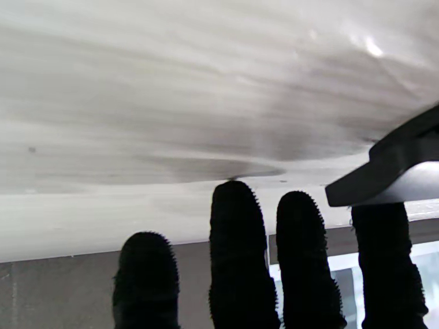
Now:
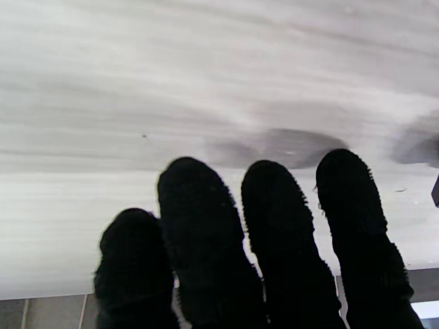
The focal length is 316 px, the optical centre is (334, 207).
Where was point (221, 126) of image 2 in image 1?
[139, 143]
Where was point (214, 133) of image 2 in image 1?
[128, 148]
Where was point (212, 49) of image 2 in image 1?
[139, 86]
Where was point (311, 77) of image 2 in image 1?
[255, 113]
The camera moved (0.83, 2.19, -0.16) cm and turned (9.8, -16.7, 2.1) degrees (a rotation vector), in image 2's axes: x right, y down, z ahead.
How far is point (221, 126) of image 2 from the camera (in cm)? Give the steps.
In image 1: (139, 143)
Lens distortion: small
Corrected for the turn = (139, 143) rotated by (-9.8, 16.7, -2.1) degrees = (251, 207)
Shift in y = 207 - 126 = 81 px
Pixels from centre = 207 - 207 = 0 px
Depth = (focal length * move down - pixels from centre * move ahead) / shift = (316 * 2.19 - 0 * (-0.16)) / 81 = (692.04 - 0) / 81 = 692.04 / 81 = 8.5 cm
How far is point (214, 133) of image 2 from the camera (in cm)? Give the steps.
In image 1: (128, 148)
Lens distortion: small
Corrected for the turn = (128, 148) rotated by (-9.8, 16.7, -2.1) degrees = (242, 212)
Shift in y = 212 - 133 = 79 px
Pixels from centre = 212 - 207 = 5 px
Depth = (focal length * move down - pixels from centre * move ahead) / shift = (316 * 2.19 - 5 * (-0.16)) / 79 = (692.04 - (-0.8)) / 79 = 692.84 / 79 = 8.8 cm
